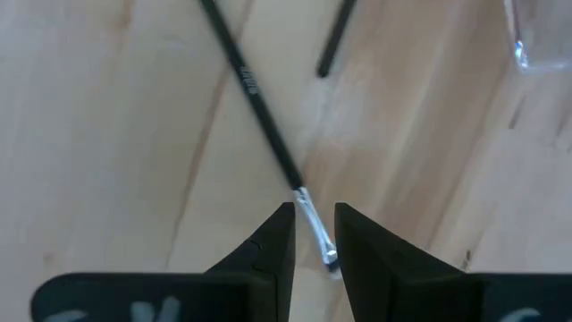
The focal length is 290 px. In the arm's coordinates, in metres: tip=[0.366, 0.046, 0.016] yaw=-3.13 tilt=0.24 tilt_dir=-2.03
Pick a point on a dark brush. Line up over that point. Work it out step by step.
Dark brush: at (255, 94)
Where the gripper would land: (303, 194)
Gap right in the image ≈ -0.021 m
Gap up in the image ≈ 0.045 m
Image right, in the arm's axes = (cos(yaw), sin(yaw)) = (cos(-3.13), sin(-3.13)) = (-1.000, -0.012)
Image up, in the arm's axes = (-sin(yaw), cos(yaw)) = (0.012, -1.000)
Move = gap right · image right + gap up · image up = -0.021 · (-1.000, -0.012) + 0.045 · (0.012, -1.000) = (0.022, -0.045) m
Target = tip + move = (0.366, 0.046) + (0.022, -0.045) = (0.388, 0.001) m
Distance to move = √(0.022² + (-0.045)²) = 0.050 m
Lined up before moving (within 0.02 m)? 0.050 ≥ 0.02, so no
